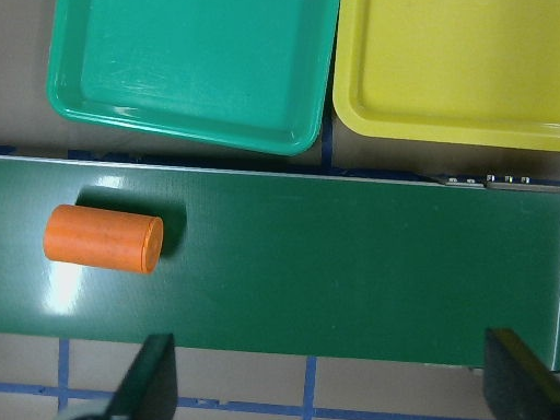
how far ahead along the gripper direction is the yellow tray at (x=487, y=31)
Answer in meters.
0.327 m
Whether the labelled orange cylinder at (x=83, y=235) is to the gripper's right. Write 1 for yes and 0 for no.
0
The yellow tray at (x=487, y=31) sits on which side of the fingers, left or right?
right
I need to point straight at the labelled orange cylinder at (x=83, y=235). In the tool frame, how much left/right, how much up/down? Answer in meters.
0.174 m to the left; 0.029 m down
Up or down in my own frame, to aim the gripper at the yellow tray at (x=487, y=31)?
up
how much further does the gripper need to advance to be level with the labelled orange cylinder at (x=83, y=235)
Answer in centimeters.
23.8 cm
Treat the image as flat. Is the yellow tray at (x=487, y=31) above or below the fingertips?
above
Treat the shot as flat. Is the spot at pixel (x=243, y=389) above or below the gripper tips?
below
